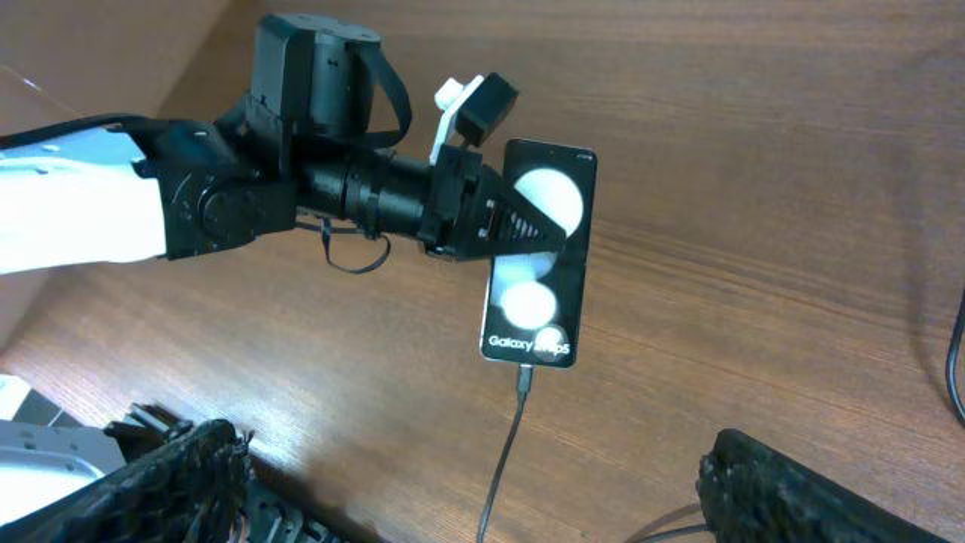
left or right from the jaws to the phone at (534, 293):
right
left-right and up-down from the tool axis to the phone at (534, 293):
right 0.039 m / down 0.092 m
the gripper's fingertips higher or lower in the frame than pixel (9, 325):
lower
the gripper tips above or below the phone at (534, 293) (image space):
below
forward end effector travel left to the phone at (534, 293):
0.246 m
